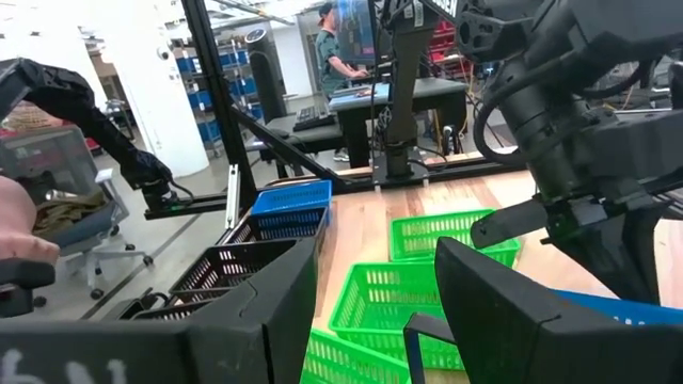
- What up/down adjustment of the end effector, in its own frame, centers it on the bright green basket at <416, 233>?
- 186mm down.
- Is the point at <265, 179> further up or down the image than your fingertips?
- Up.
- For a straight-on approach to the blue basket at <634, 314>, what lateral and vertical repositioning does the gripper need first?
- 200mm to the right, then 111mm down.
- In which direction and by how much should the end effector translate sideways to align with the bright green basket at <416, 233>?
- 106mm to the right.
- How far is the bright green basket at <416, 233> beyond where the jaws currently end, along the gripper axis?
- 373mm.
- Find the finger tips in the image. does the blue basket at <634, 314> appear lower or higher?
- Lower.
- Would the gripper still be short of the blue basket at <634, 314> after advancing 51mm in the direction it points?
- Yes.
